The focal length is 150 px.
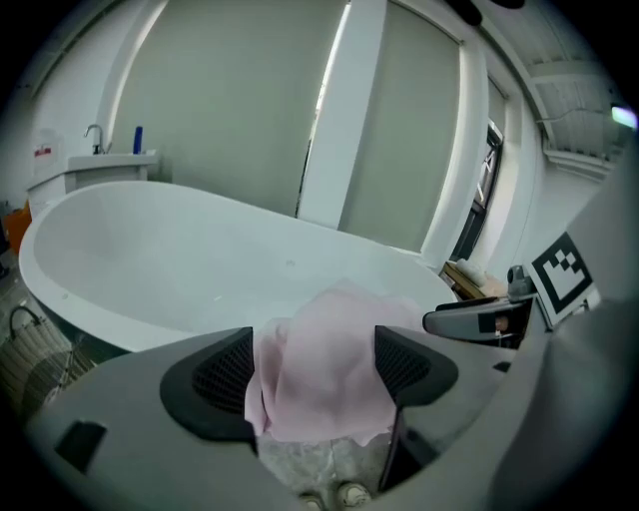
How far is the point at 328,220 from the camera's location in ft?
2.46

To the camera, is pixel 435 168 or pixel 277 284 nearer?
pixel 277 284

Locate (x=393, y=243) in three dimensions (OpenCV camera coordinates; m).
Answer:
(0.548, -0.097, 1.043)

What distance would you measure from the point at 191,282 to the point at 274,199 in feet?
1.98

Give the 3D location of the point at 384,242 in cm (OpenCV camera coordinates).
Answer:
(46.8, -10.1, 102.8)

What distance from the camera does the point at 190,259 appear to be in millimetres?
570

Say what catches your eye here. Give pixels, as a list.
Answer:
- cloth (329, 340)

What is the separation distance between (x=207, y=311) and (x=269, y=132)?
0.94m

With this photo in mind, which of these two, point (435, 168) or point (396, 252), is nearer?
point (396, 252)

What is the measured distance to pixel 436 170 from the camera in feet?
2.74

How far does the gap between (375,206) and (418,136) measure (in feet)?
1.88

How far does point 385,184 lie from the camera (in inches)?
33.46

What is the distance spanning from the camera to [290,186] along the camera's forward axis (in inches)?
30.35

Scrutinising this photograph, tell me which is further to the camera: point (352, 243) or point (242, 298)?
point (352, 243)

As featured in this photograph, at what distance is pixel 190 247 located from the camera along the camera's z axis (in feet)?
1.85

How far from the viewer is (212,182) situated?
693 millimetres

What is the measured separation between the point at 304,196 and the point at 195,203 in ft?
1.66

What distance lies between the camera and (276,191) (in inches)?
30.41
